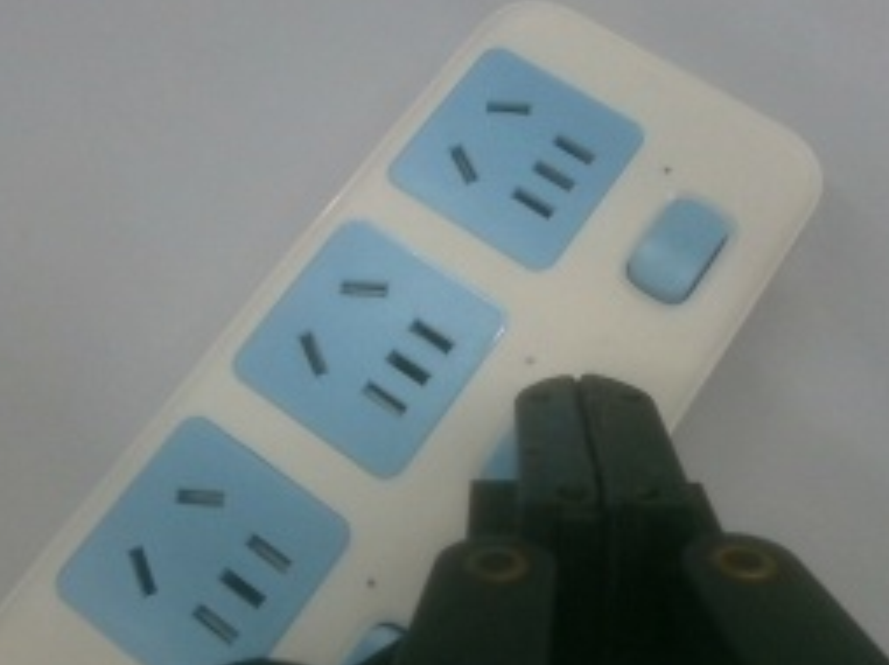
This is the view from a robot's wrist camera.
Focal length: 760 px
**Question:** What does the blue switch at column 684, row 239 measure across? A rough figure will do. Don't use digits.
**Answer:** one centimetre

